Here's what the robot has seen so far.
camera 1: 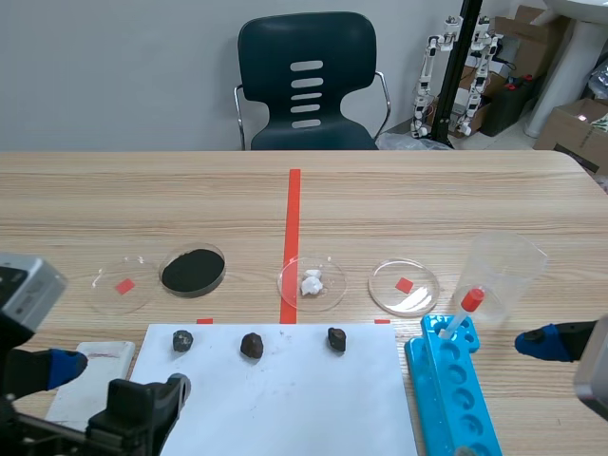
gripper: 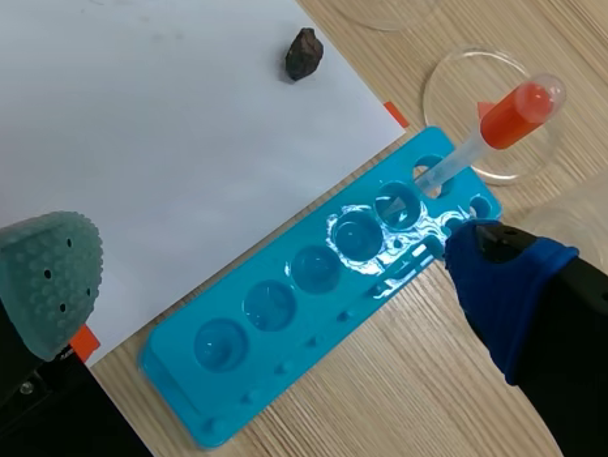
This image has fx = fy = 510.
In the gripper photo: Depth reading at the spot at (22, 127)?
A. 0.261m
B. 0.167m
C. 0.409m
A
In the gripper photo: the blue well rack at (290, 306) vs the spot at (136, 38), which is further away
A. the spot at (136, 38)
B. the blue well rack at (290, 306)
A
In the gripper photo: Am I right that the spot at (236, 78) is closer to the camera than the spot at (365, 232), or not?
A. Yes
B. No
B
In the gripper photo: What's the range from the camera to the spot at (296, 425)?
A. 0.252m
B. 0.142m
A
